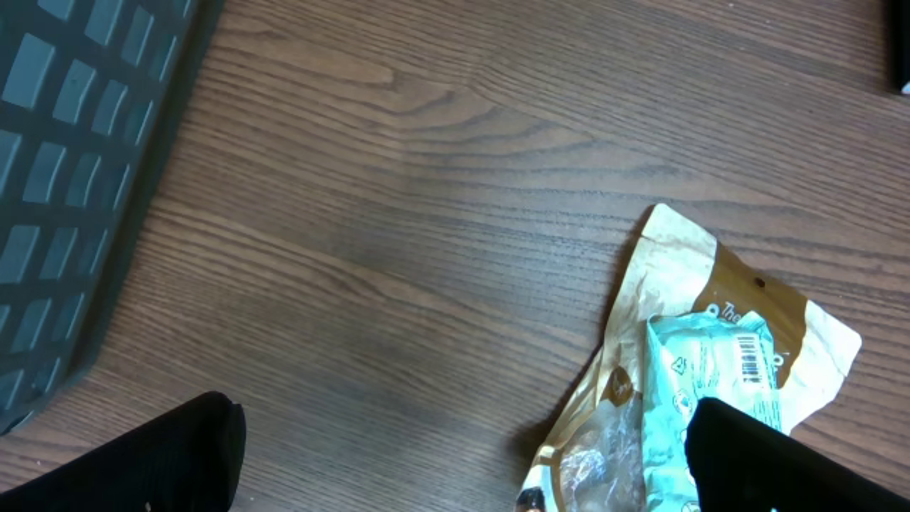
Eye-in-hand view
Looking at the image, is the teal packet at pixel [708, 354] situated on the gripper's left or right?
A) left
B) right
B
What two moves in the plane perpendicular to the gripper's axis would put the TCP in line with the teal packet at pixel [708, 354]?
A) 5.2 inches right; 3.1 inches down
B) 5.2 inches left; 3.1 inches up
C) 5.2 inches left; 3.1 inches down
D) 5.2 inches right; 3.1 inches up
A
